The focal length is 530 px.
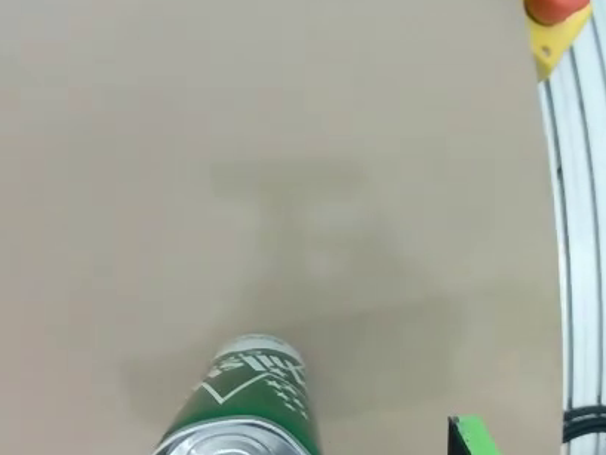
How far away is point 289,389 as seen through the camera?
0.178m

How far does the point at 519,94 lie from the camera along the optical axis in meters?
0.285

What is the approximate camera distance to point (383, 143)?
283 mm

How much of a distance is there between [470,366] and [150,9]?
27.0 cm

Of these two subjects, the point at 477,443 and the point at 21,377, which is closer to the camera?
the point at 477,443

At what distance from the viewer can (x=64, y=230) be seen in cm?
27.9

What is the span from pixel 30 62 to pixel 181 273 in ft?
0.519

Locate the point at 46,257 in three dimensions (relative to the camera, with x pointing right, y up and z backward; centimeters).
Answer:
(-14.4, -1.3, -27.8)

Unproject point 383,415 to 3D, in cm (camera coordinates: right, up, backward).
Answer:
(4.4, -10.1, -27.3)

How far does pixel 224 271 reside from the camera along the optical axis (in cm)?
27.8

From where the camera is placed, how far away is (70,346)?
275 mm

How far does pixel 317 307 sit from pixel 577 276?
0.258 m

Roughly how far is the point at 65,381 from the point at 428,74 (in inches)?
10.51

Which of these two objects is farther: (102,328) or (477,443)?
(102,328)

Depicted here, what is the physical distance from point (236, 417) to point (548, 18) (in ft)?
1.115

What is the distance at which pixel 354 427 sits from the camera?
0.273 m

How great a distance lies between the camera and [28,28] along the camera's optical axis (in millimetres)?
282

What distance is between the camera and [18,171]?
28.0 cm

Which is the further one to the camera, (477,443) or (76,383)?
(76,383)

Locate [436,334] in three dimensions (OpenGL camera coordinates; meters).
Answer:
(0.072, -0.056, -0.276)

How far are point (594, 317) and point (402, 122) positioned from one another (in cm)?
26.3
